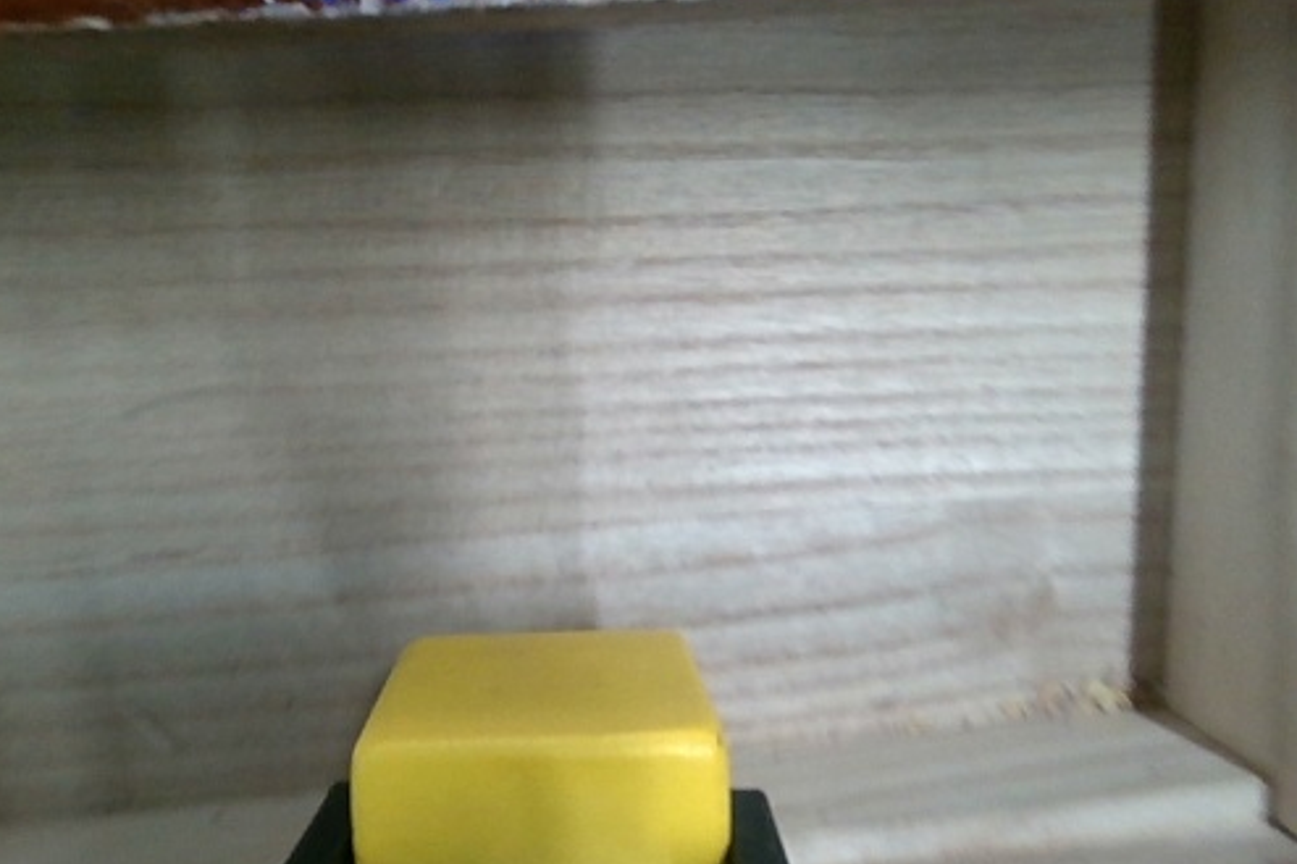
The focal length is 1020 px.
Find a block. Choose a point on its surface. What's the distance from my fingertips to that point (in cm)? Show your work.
Where the fingertips would meet: pixel (556, 844), depth ≈ 16.4 cm
Block: pixel (542, 852), depth ≈ 13.4 cm
Forward = object depth − fingertip depth = 13.4 − 16.4 = -3.0 cm
Right of the fingertips ≈ 0.0 cm
Down from the fingertips ≈ -1.0 cm
Straight-line distance = √(forward² + right² + down²) = √((-3.0)² + 0.0² + (-1.0)²) = 3.2 cm
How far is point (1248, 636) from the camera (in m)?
0.211
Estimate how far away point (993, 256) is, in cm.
21.9
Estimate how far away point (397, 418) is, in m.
0.212
